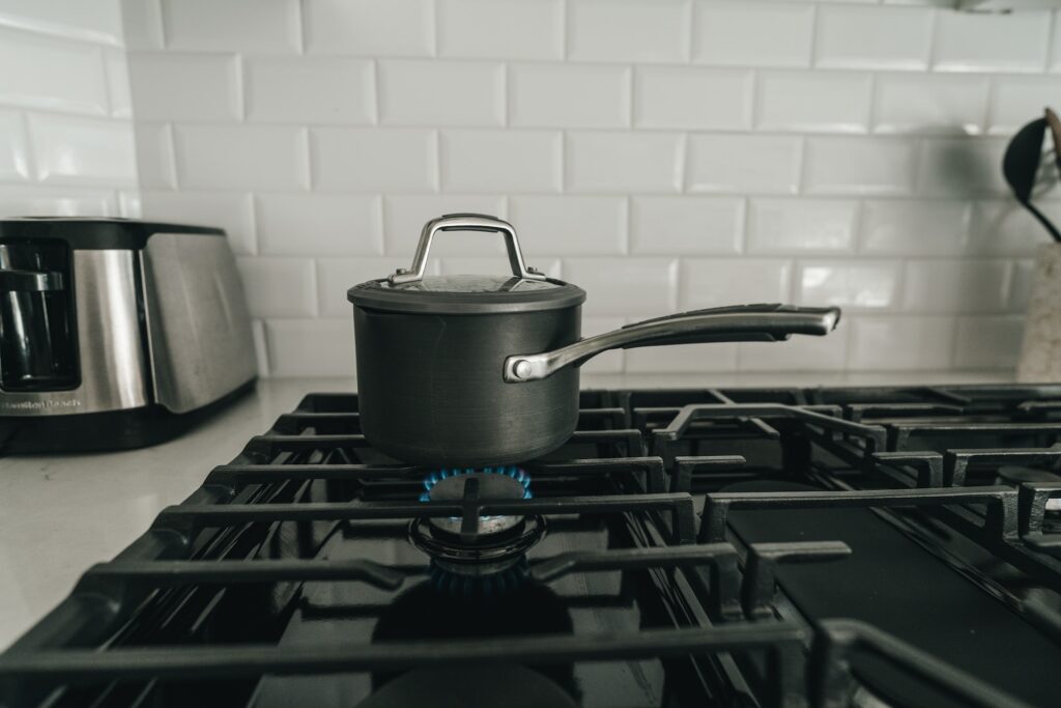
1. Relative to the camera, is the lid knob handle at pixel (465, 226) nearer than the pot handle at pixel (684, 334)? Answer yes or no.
No
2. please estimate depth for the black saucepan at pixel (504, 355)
50.2 cm
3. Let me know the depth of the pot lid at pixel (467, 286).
53.8 cm
